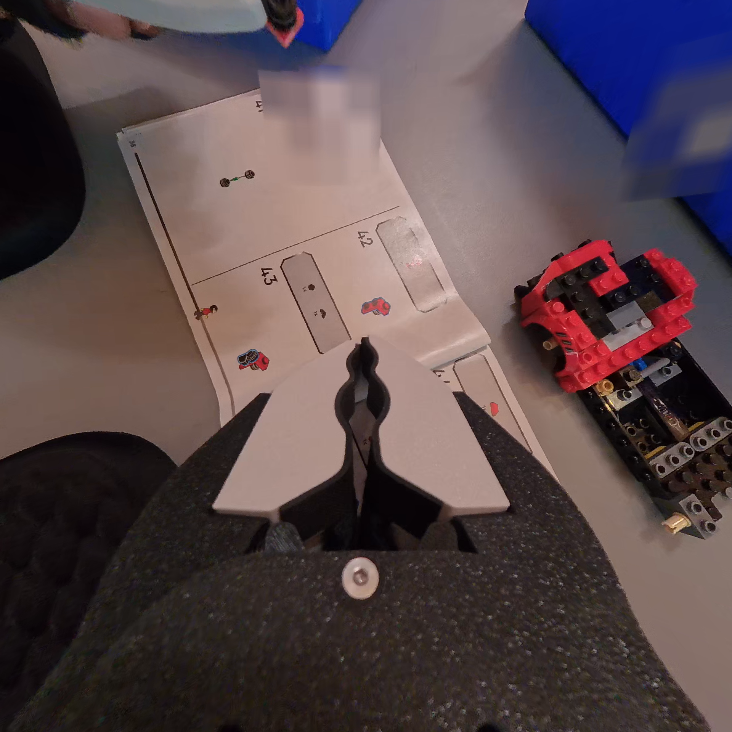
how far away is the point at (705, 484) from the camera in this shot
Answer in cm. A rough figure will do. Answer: roughly 13 centimeters
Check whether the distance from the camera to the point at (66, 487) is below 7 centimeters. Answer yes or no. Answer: no
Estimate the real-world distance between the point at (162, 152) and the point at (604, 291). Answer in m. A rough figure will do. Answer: roughly 0.23 meters
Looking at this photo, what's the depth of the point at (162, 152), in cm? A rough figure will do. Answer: roughly 17 centimeters
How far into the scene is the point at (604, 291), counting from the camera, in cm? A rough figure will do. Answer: roughly 14 centimeters
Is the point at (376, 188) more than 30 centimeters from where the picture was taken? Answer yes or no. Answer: no
